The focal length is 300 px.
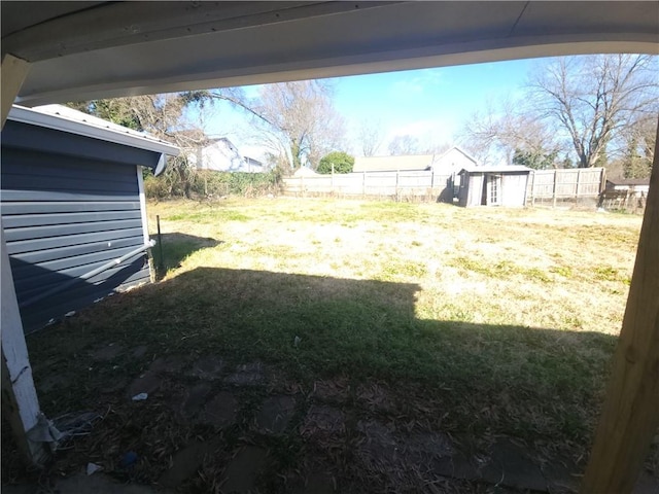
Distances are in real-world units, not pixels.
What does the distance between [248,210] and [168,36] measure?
10417 mm

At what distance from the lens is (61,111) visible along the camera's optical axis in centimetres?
299

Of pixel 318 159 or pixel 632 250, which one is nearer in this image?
pixel 632 250

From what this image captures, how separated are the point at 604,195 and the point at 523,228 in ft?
21.5

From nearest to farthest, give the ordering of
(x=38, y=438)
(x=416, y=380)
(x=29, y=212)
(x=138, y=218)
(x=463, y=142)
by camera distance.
(x=38, y=438) < (x=416, y=380) < (x=29, y=212) < (x=138, y=218) < (x=463, y=142)

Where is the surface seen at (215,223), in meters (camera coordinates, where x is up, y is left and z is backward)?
(0.67, 3.28, -8.66)

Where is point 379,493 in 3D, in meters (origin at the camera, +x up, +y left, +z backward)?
(-1.08, -0.22, -1.32)

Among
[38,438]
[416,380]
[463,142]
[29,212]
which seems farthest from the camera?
[463,142]

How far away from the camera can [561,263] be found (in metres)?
4.75

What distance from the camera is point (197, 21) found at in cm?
100

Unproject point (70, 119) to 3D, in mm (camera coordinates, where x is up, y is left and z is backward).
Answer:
(1135, 2312, -2682)

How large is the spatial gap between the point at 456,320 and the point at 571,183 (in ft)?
40.1

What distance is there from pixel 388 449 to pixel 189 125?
49.8ft

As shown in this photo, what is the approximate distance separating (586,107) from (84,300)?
24626 mm

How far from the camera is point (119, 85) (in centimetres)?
172

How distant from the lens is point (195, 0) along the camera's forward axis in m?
0.94

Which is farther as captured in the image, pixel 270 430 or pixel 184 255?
pixel 184 255

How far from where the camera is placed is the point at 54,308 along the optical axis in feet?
10.1

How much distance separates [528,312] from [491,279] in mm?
1021

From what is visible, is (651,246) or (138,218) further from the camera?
(138,218)

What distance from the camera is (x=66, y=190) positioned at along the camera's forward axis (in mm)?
3168

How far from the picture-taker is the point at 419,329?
2768 mm

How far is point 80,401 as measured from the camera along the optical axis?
188 cm
